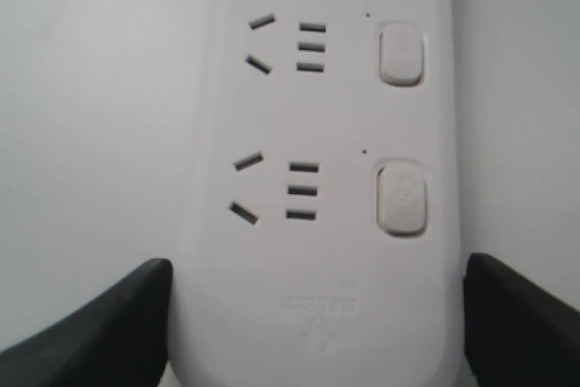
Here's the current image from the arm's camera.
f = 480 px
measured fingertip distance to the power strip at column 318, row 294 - 1.1 centimetres
